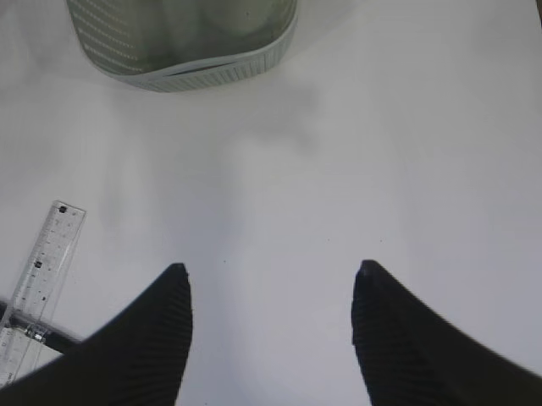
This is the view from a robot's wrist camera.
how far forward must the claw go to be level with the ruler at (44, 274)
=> around 8.0 in
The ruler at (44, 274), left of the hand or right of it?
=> left
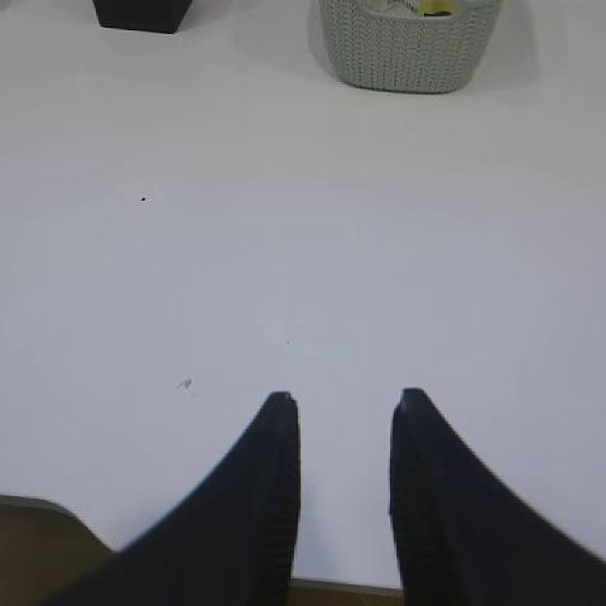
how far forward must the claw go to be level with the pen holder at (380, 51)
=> around 17.3 in
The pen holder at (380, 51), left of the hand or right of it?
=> right
